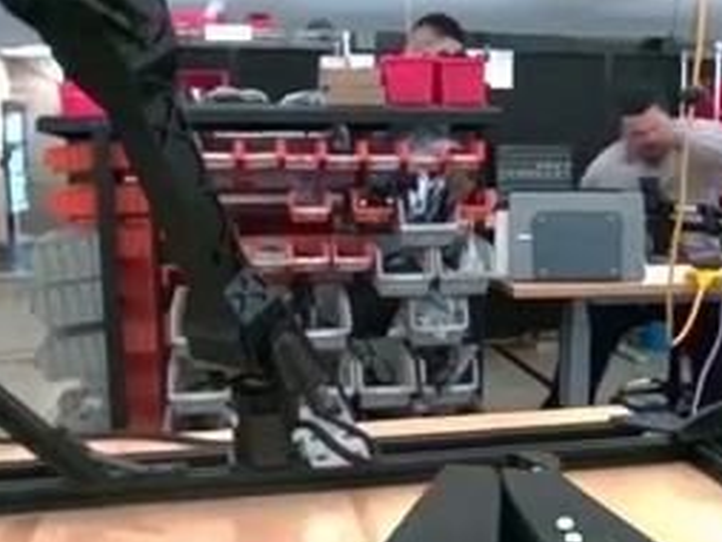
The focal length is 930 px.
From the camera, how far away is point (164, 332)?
2408mm

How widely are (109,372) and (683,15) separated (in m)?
3.777

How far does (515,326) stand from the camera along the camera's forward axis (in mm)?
2460

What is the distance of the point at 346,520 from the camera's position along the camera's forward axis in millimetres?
664

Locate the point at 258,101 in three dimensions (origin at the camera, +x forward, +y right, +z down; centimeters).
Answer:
(224.1, -24.1, -40.0)

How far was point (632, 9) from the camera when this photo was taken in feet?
16.139

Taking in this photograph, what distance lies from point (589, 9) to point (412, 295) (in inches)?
127.60

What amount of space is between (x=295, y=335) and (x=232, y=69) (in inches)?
97.92

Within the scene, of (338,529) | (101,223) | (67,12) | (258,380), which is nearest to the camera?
(67,12)

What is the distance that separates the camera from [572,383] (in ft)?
8.508

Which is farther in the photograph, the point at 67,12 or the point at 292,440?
the point at 292,440

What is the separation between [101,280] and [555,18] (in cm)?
325.0

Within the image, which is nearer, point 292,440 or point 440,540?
point 440,540

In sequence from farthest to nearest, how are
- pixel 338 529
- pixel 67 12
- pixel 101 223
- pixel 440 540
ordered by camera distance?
pixel 101 223 > pixel 338 529 > pixel 67 12 > pixel 440 540

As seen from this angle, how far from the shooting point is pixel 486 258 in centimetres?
231.3

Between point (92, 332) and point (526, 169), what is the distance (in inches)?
85.53

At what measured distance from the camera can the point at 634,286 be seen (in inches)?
87.34

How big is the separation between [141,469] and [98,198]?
187.1 cm

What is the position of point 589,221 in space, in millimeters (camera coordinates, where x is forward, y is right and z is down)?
(2278, 567, -121)

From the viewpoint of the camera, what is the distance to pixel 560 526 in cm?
8.2

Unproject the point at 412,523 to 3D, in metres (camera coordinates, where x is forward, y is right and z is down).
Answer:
(0.084, 0.005, 0.023)

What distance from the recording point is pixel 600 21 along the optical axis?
4.921m

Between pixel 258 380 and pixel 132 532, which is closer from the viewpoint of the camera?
pixel 132 532
